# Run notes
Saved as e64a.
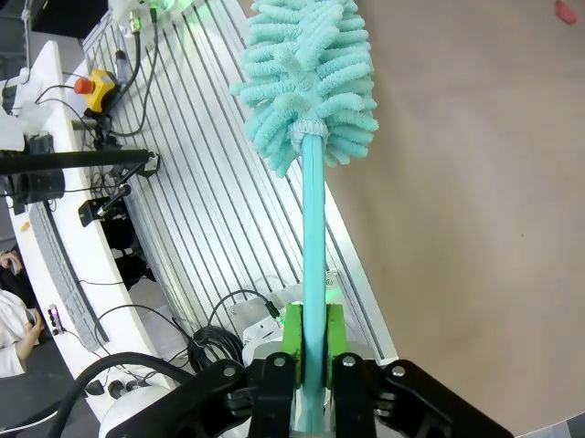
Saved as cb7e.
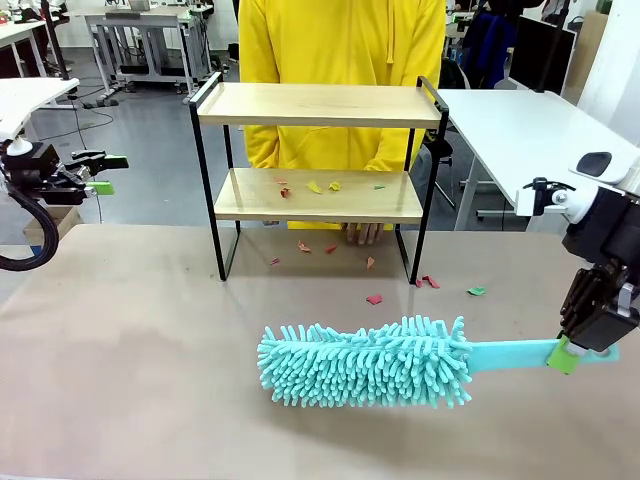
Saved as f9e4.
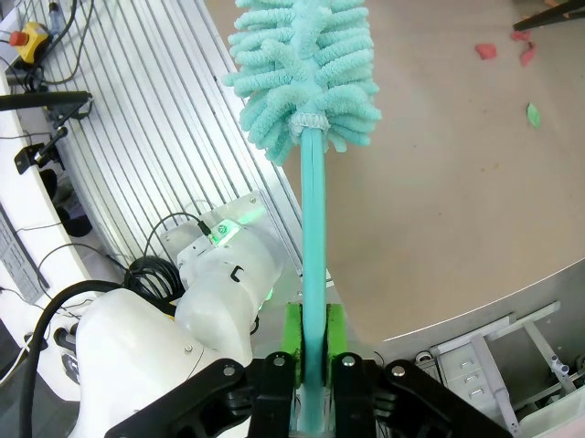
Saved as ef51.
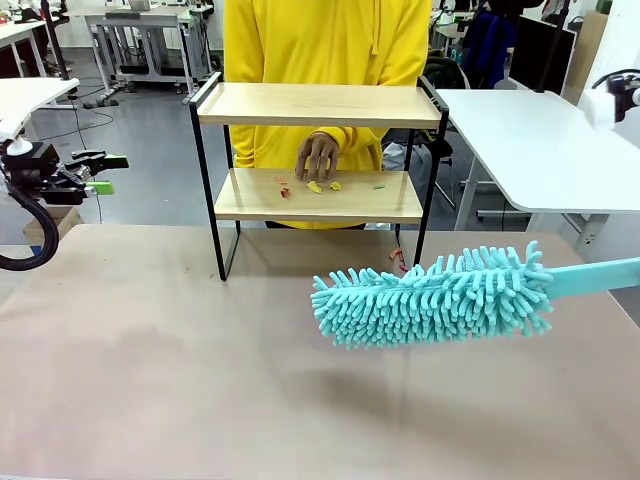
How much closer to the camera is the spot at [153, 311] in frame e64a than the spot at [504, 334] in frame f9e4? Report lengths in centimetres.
69.8 centimetres.

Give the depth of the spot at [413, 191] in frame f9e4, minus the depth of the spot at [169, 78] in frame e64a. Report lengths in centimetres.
-16.4 centimetres.

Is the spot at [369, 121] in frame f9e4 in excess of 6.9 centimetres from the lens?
Yes.

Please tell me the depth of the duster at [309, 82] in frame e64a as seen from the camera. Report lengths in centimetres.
14.1 centimetres.

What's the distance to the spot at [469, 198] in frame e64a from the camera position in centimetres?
30.3 centimetres.

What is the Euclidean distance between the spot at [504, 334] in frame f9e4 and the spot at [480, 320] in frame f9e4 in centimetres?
18.2 centimetres.

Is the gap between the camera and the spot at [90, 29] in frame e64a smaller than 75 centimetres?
No.

